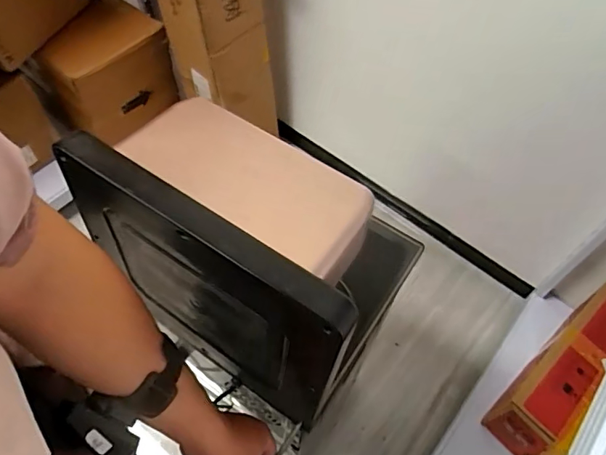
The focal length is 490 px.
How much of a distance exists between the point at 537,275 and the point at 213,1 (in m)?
1.175

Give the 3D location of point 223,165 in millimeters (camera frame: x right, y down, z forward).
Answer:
(-73, -57, 452)

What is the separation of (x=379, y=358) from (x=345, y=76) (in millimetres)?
862

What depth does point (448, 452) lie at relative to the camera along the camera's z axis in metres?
1.248

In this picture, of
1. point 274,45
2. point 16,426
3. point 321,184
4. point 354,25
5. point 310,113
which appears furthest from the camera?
point 310,113

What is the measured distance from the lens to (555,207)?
1316 mm

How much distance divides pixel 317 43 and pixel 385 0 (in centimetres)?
29.9

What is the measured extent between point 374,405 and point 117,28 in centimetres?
135.8

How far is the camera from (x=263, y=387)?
0.589 meters

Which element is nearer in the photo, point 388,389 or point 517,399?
point 517,399

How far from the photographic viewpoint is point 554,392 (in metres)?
1.042

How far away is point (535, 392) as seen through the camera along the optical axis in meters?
1.061

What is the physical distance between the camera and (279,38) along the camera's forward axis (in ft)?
4.898

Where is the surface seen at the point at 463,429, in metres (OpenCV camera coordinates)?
(0.419, 0.527, 1.274)

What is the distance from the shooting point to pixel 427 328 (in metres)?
1.493

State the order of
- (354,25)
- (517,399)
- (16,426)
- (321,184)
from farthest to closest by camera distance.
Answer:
(354,25)
(517,399)
(321,184)
(16,426)

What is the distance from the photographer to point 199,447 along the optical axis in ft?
1.546

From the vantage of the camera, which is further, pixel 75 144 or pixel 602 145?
pixel 602 145

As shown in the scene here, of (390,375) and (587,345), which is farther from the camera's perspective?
(390,375)

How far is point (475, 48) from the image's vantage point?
3.958 feet

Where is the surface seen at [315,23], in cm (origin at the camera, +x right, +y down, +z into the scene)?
(3.6, -59.3, 141.9)

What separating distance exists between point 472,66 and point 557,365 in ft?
2.491

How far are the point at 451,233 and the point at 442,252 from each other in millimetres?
93
